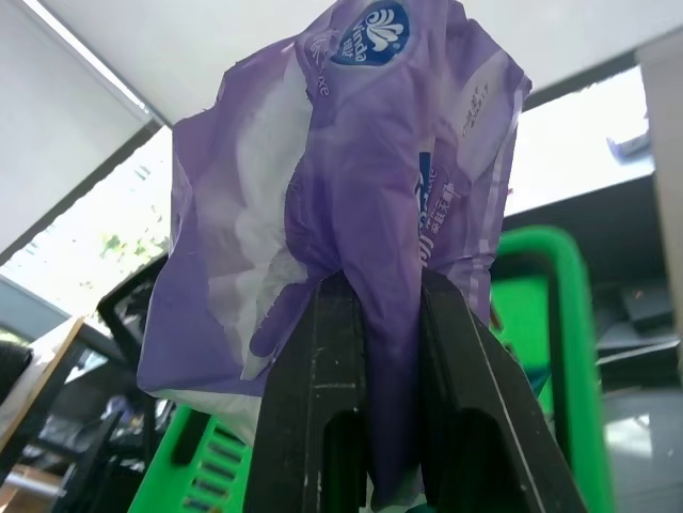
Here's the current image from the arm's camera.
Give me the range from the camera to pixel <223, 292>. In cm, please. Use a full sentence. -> In camera coordinates, pixel <223, 292> has a depth of 11.9 centimeters.
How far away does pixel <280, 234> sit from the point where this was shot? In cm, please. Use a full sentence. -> The camera sees pixel <280, 234> at a depth of 11.4 centimeters.
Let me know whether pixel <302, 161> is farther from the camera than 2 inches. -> Yes.
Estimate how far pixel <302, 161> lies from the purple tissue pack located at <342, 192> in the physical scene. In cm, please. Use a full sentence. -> The straight-line distance between the purple tissue pack located at <342, 192> and pixel <302, 161> is 2.6 centimeters.
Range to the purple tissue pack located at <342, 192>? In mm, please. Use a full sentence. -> Relative to the camera, the purple tissue pack located at <342, 192> sits at a depth of 80 millimeters.
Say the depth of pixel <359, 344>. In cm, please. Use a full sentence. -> Pixel <359, 344> appears at a camera distance of 6.4 centimeters.
